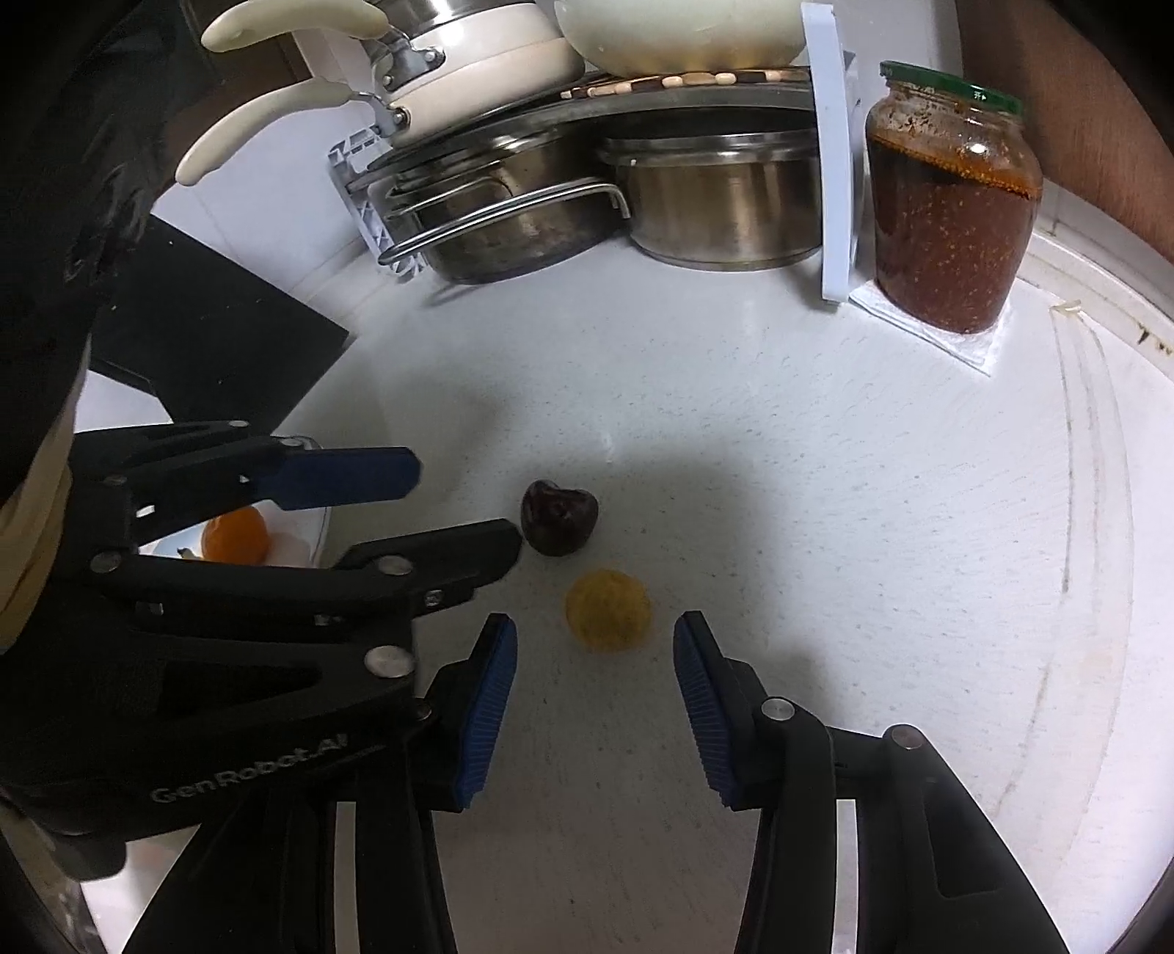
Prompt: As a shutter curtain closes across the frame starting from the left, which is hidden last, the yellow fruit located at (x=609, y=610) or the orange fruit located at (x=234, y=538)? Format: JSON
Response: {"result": "the yellow fruit"}

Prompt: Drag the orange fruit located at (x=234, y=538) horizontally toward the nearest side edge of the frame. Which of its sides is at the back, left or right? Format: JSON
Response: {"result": "right"}

